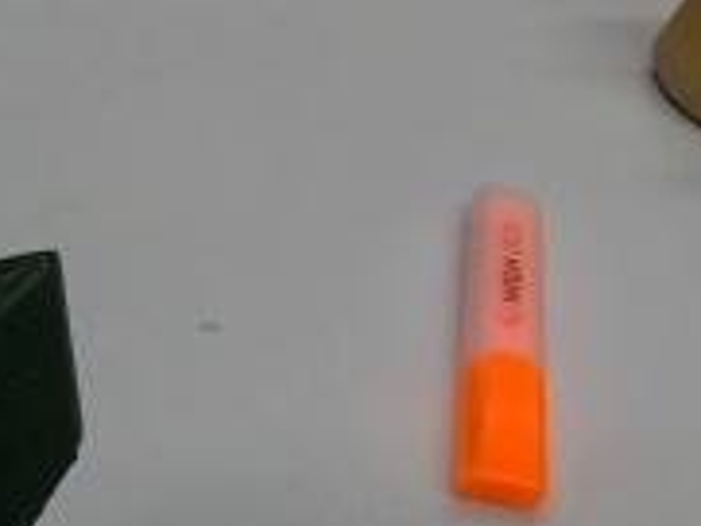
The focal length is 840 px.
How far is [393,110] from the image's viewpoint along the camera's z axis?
337 millimetres

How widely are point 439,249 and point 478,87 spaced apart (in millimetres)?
106

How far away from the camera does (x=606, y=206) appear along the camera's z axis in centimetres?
31.7

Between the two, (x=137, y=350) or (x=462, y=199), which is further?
(x=462, y=199)

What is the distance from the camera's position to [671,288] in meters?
0.29

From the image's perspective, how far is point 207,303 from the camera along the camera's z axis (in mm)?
252

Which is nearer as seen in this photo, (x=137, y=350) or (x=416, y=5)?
(x=137, y=350)

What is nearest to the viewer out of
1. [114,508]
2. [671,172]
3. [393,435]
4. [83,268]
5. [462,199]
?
[114,508]

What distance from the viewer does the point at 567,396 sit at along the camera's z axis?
24.9cm

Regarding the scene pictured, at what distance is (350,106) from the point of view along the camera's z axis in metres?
0.33

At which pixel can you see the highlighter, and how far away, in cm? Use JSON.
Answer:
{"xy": [501, 346], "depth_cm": 24.0}

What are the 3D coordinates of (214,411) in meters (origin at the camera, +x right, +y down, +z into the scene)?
(-0.035, 0.040, 0.227)

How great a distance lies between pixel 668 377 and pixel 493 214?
78 mm

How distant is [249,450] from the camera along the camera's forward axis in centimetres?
22.1

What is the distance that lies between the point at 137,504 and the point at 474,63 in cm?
24.7

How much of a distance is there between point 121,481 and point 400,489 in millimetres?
70

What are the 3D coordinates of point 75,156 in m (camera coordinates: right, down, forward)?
(-0.090, -0.035, 0.287)

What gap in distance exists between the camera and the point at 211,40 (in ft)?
1.14
